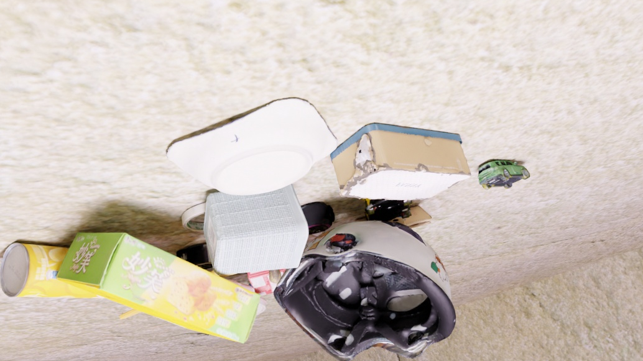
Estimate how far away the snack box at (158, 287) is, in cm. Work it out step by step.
Edge pixels: (69, 247), (255, 320)
True size ≈ 25.5 cm
Size in pixels = sqrt((255 - 69)^2 + (320 - 247)^2) = 200 px
Focal length ≈ 570 px
Depth = focal length * true size / size in pixels = 570 * 25.5 / 200 = 72.7 cm
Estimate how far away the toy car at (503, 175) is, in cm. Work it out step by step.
Edge pixels: (478, 174), (529, 173)
True size ≈ 7.8 cm
Size in pixels = sqrt((529 - 478)^2 + (174 - 173)^2) = 51 px
Depth = focal length * true size / size in pixels = 570 * 7.8 / 51 = 87.2 cm
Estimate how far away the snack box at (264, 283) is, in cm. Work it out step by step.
Edge pixels: (247, 274), (285, 270)
True size ≈ 7.6 cm
Size in pixels = sqrt((285 - 247)^2 + (274 - 270)^2) = 38 px
Depth = focal length * true size / size in pixels = 570 * 7.6 / 38 = 114.0 cm
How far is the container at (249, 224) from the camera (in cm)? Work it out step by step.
Edge pixels: (203, 230), (308, 230)
True size ≈ 13.5 cm
Size in pixels = 308 - 203 = 105 px
Depth = focal length * true size / size in pixels = 570 * 13.5 / 105 = 73.3 cm
